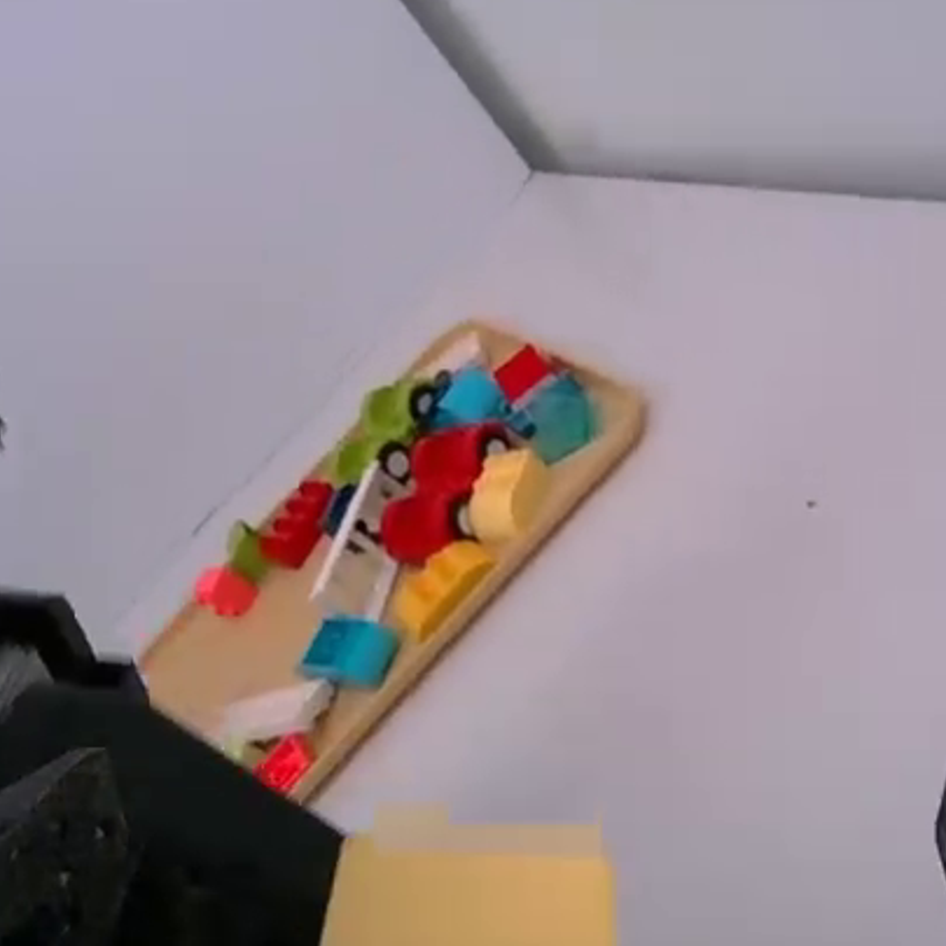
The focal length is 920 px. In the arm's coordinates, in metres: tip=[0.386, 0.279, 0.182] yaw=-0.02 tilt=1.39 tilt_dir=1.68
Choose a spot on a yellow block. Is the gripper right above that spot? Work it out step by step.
Yellow block: at (465, 919)
Spot straight below the gripper: (623, 865)
Error right in the image ~ -0.017 m
Error up in the image ~ -0.004 m
Image right, in the arm's axes = (cos(yaw), sin(yaw)) = (cos(-0.02), sin(-0.02)) = (1.000, -0.020)
Image up, in the arm's axes = (-sin(yaw), cos(yaw)) = (0.020, 1.000)
Move = error right * image right + error up * image up = -0.017 * (1.000, -0.020) + (-0.004) * (0.020, 1.000) = (-0.017, -0.004) m
Target = tip + move = (0.386, 0.279) + (-0.017, -0.004) = (0.369, 0.275) m
Distance to move = sqrt((-0.017)**2 + (-0.004)**2) = 0.017 m
Lined up (within 0.02 m)? 0.017 < 0.02, so yes
